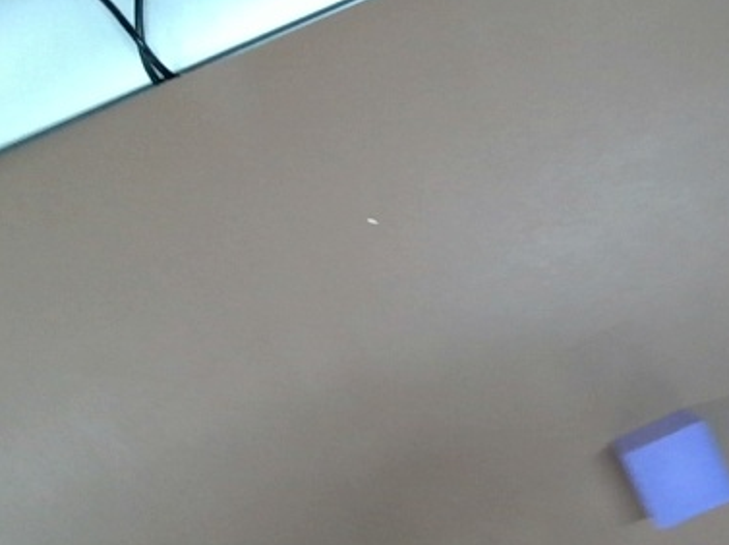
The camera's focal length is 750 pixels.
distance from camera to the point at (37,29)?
Its depth is about 25.2 in.
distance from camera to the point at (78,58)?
Its depth is about 25.1 in.
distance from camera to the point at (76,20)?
Its depth is about 25.0 in.
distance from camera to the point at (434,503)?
Its depth is about 22.7 in.
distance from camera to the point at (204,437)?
Its depth is about 24.1 in.
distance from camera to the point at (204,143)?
Its depth is about 24.6 in.
